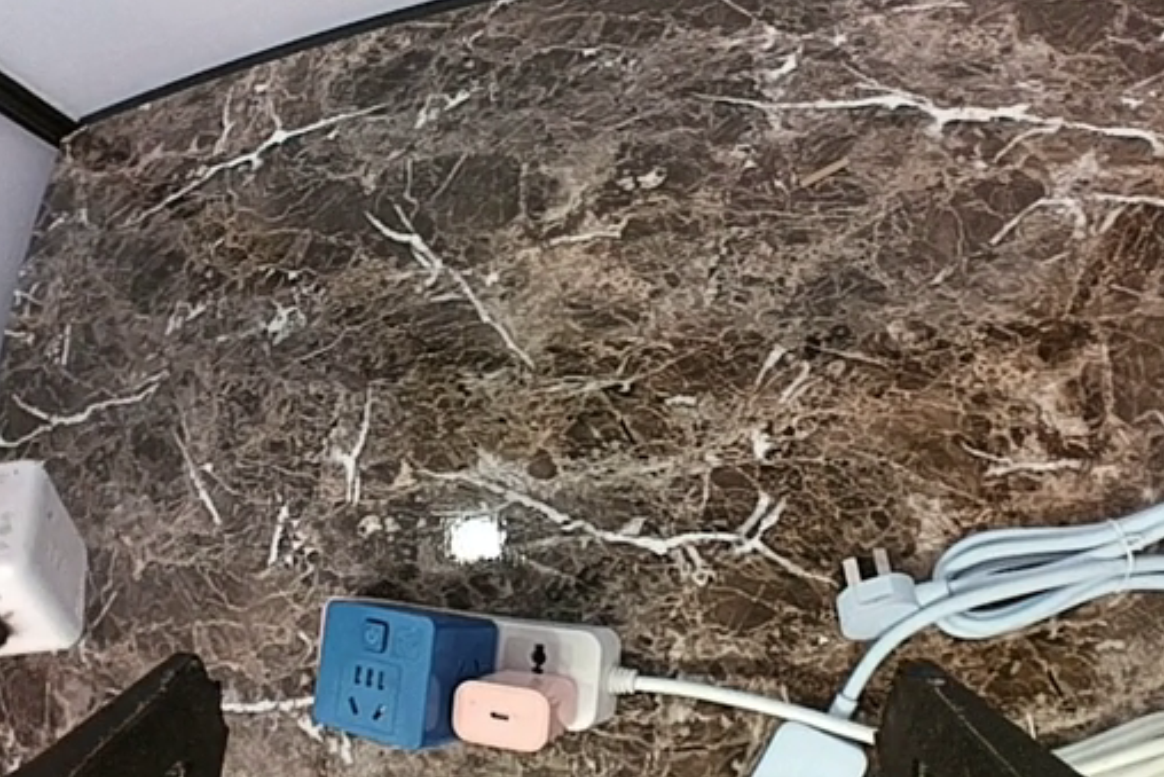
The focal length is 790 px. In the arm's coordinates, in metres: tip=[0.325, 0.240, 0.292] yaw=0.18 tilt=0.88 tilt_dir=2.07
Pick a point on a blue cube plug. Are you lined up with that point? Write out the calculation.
Blue cube plug: at (392, 658)
Spot straight below the gripper: (768, 636)
Error right in the image ≈ -0.146 m
Error up in the image ≈ -0.007 m
Image right, in the arm's axes = (cos(yaw), sin(yaw)) = (cos(0.18), sin(0.18)) = (0.984, 0.179)
Image up, in the arm's axes = (-sin(yaw), cos(yaw)) = (-0.179, 0.984)
Move = error right × image right + error up × image up = -0.146 × (0.984, 0.179) + (-0.007) × (-0.179, 0.984) = (-0.142, -0.033) m
Goal = tip + move = (0.325, 0.240) + (-0.142, -0.033) = (0.183, 0.207) m
Length of the move = √((-0.142)² + (-0.033)²) = 0.146 m
Lined up (within 0.02 m)? 0.146 ≥ 0.02, so no
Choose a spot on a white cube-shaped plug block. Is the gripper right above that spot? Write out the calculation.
White cube-shaped plug block: at (1, 544)
Spot straight below the gripper: (768, 636)
Error right in the image ≈ -0.234 m
Error up in the image ≈ 0.021 m
Image right, in the arm's axes = (cos(yaw), sin(yaw)) = (cos(0.18), sin(0.18)) = (0.984, 0.179)
Image up, in the arm's axes = (-sin(yaw), cos(yaw)) = (-0.179, 0.984)
Move = error right × image right + error up × image up = -0.234 × (0.984, 0.179) + 0.021 × (-0.179, 0.984) = (-0.234, -0.021) m
Goal = tip + move = (0.325, 0.240) + (-0.234, -0.021) = (0.091, 0.219) m
Length of the move = √((-0.234)² + (-0.021)²) = 0.235 m
Lined up (within 0.02 m)? 0.235 ≥ 0.02, so no
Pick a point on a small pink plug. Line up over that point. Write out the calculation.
Small pink plug: at (509, 709)
Spot straight below the gripper: (768, 636)
Error right in the image ≈ -0.099 m
Error up in the image ≈ -0.027 m
Image right, in the arm's axes = (cos(yaw), sin(yaw)) = (cos(0.18), sin(0.18)) = (0.984, 0.179)
Image up, in the arm's axes = (-sin(yaw), cos(yaw)) = (-0.179, 0.984)
Move = error right × image right + error up × image up = -0.099 × (0.984, 0.179) + (-0.027) × (-0.179, 0.984) = (-0.093, -0.044) m
Goal = tip + move = (0.325, 0.240) + (-0.093, -0.044) = (0.232, 0.196) m
Length of the move = √((-0.093)² + (-0.044)²) = 0.103 m
Lined up before the move (within 0.02 m)? 0.103 ≥ 0.02, so no
